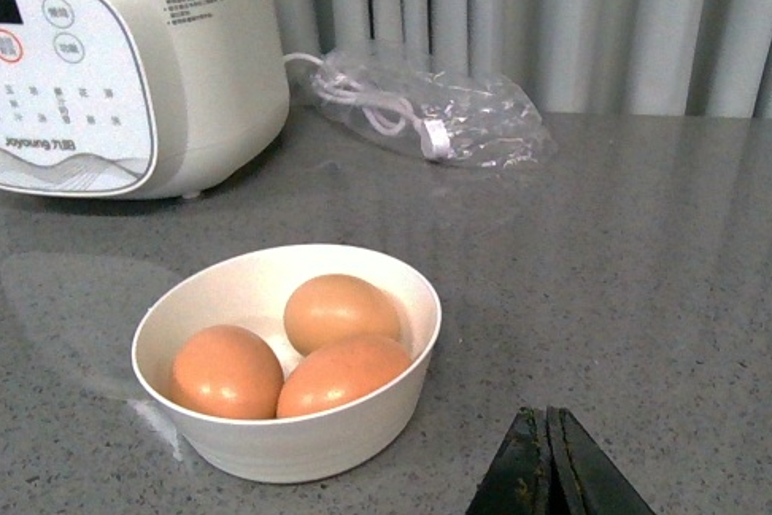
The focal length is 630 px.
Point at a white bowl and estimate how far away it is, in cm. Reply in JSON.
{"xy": [245, 291], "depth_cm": 29.0}
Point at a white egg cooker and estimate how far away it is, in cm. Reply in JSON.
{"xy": [129, 77], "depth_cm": 36.2}
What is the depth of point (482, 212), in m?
0.45
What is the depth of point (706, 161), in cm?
54.2
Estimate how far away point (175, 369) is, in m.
0.24
